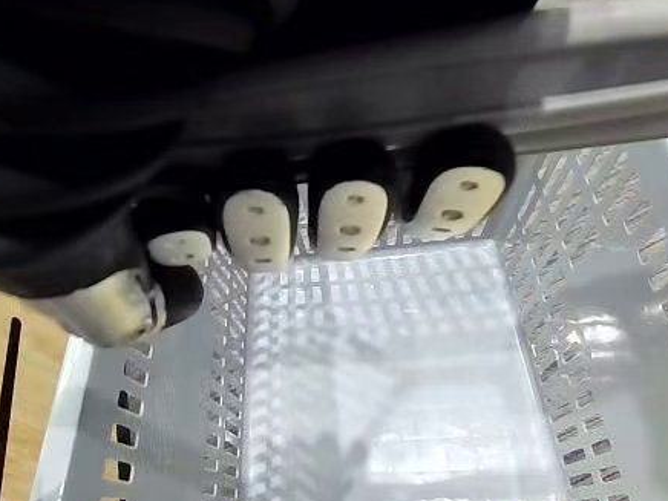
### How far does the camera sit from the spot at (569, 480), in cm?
30.5 cm.

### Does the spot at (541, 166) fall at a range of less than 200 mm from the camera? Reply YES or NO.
NO.

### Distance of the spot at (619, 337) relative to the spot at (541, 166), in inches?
4.6 in.

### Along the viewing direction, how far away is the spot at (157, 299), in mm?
88 mm.

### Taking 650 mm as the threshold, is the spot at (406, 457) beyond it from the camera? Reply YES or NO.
NO.

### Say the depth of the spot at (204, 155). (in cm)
8.1 cm.

